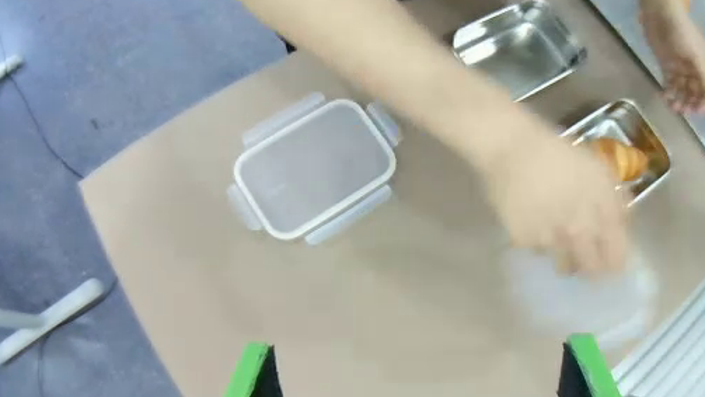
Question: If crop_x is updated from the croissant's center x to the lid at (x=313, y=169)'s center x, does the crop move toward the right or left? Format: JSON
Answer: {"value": "left"}

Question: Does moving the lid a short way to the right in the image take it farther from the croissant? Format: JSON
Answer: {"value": "no"}

